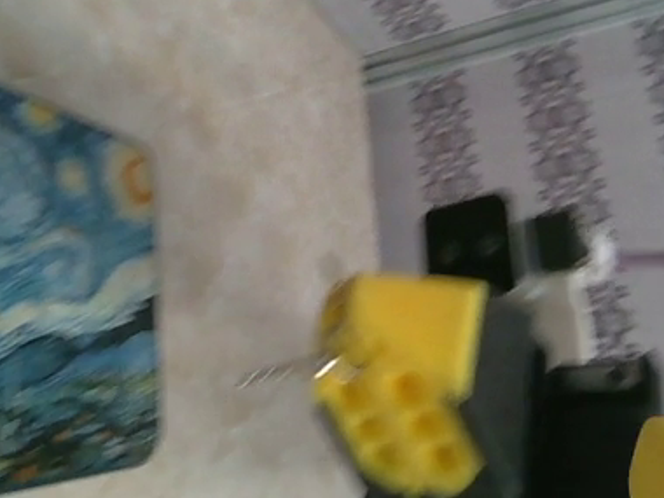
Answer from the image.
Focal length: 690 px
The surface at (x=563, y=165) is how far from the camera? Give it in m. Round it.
roughly 0.78 meters
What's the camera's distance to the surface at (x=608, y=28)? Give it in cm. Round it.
roughly 79 centimeters
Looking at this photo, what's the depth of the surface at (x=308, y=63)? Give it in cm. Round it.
roughly 68 centimeters
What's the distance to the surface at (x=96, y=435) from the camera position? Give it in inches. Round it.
roughly 9 inches
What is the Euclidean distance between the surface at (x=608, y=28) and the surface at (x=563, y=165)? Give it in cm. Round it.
roughly 17 centimeters
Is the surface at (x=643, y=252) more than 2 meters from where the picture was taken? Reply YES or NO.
NO
